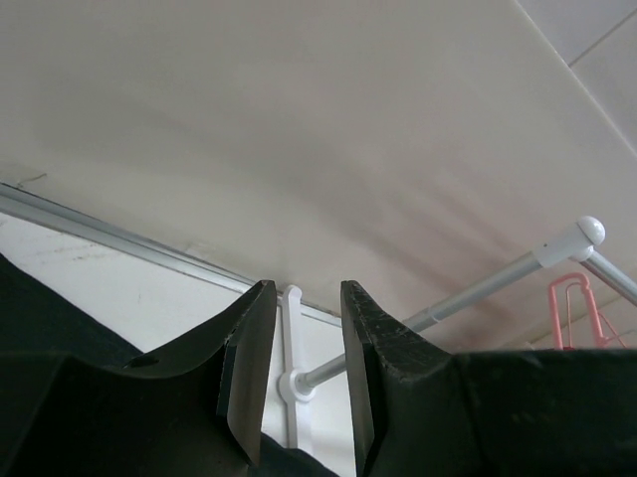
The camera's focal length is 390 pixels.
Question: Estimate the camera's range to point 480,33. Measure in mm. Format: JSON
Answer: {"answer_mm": 444}

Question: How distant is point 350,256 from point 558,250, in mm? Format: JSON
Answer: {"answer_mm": 373}

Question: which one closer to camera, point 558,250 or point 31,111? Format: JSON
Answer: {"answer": "point 558,250"}

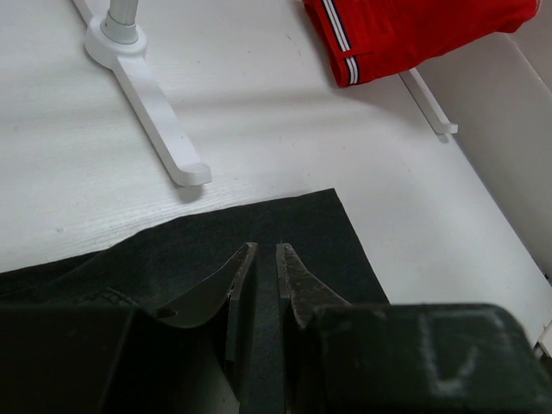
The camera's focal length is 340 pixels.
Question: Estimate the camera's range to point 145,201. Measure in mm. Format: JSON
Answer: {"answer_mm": 314}

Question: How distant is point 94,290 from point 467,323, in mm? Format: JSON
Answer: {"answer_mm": 250}

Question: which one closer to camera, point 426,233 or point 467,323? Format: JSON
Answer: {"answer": "point 467,323"}

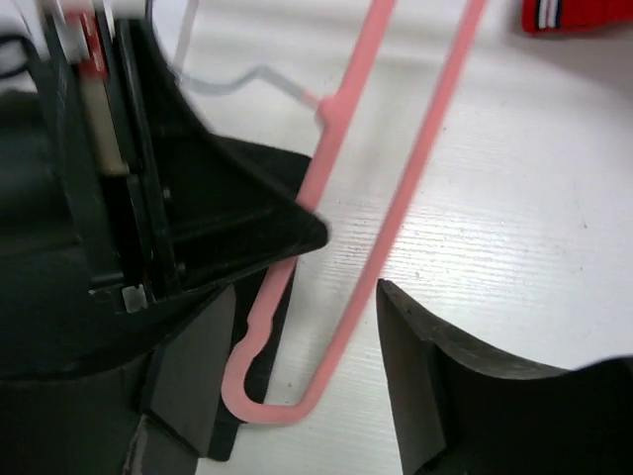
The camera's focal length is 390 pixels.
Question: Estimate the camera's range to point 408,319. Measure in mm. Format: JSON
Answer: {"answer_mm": 104}

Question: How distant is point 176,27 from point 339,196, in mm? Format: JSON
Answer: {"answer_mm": 200}

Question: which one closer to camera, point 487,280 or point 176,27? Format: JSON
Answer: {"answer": "point 487,280"}

